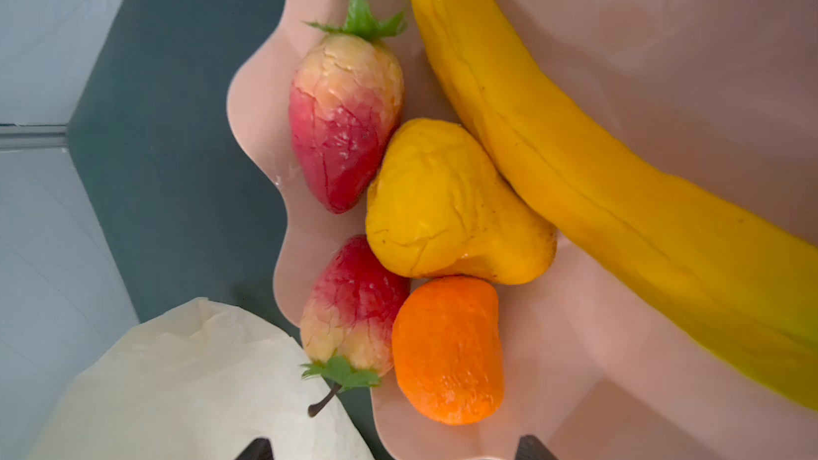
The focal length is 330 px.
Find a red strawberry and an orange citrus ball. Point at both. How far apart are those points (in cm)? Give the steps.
Red strawberry: at (346, 100), depth ≈ 12.7 cm
Orange citrus ball: at (445, 335), depth ≈ 12.3 cm
Offset in the image plane ≈ 9.1 cm
Depth offset = 12.7 - 12.3 = 0.4 cm
Straight-line distance = √(offset in the image plane² + depth offset²) = √(9.1² + 0.4²) = 9.1 cm
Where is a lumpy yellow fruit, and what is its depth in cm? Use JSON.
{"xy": [452, 221], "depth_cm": 12.1}
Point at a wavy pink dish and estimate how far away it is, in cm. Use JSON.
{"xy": [709, 69], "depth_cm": 10.4}
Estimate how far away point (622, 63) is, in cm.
12.1
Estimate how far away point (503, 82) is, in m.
0.116
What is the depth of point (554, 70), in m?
0.135
